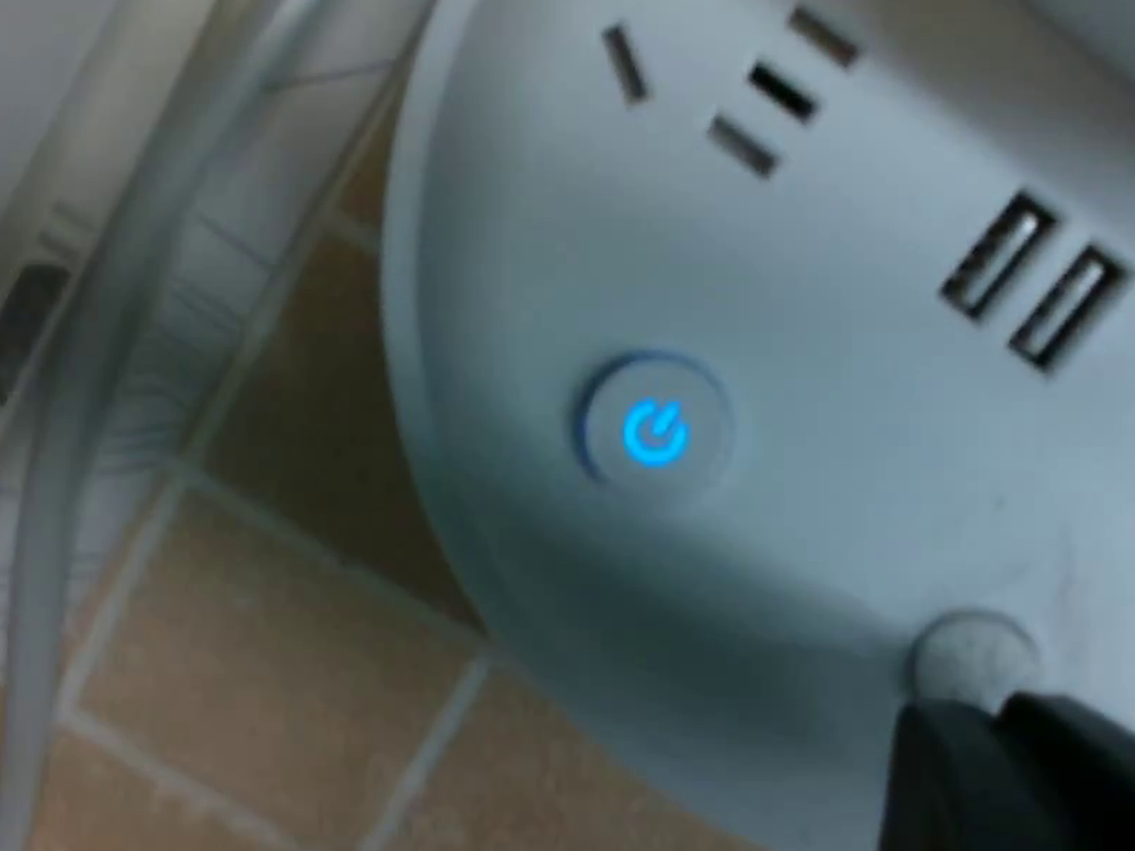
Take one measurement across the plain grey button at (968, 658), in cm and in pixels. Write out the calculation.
Physical span ≈ 1.3 cm
Edge pixels: (912, 649), (1041, 670)
Apparent span = sqrt((1041 - 912)^2 + (670 - 649)^2) = 131 px
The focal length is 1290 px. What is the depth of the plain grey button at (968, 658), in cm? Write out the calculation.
Depth = focal length * physical span / apparent span = 1290 * 1.3 / 131 = 12.8 cm
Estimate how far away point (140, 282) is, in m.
0.16
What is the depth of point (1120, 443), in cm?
13.0
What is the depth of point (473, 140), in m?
0.13
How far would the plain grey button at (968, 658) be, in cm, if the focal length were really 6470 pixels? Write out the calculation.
Depth = focal length * physical span / apparent span = 6470 * 1.3 / 131 = 64.2 cm
